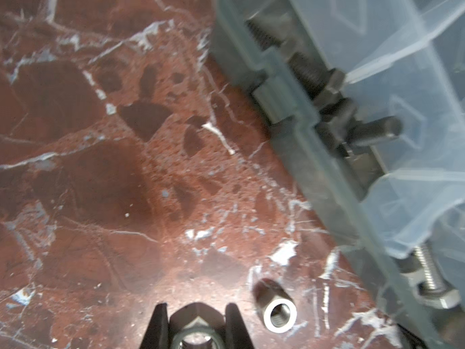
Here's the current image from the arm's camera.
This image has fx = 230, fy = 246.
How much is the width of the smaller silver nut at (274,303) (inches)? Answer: Approximately 1 inch
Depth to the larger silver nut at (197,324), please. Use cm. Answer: Approximately 8 centimetres
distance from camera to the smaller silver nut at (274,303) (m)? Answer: Approximately 0.15 metres
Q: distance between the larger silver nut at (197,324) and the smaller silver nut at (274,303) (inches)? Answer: Approximately 3 inches
